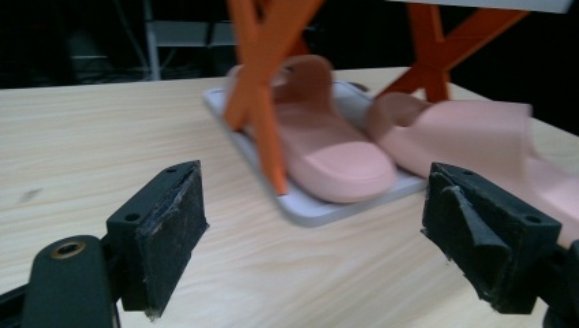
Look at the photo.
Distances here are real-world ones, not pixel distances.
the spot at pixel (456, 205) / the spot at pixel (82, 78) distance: 85.8 inches
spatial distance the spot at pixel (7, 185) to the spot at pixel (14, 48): 68.0 inches
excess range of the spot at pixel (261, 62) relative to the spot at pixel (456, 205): 5.8 inches
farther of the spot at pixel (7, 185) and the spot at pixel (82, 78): the spot at pixel (82, 78)
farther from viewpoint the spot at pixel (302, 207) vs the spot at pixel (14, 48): the spot at pixel (14, 48)
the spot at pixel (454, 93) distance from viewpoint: 22.4 inches
